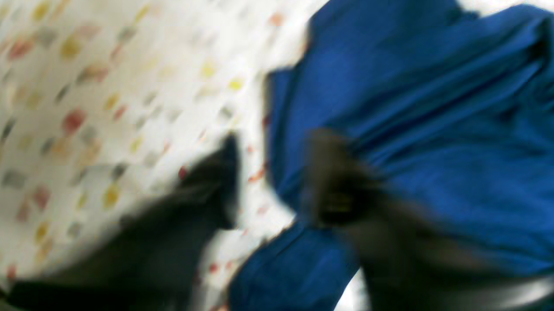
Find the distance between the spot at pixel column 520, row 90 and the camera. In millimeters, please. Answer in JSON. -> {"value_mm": 211}
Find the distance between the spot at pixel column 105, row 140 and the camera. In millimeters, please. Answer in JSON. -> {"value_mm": 186}
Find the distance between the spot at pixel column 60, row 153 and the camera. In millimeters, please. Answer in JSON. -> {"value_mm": 182}
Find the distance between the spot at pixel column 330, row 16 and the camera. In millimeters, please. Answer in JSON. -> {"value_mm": 202}
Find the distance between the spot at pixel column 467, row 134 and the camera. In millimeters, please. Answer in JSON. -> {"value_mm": 213}
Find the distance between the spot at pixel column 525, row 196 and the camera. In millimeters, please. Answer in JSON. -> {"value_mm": 221}
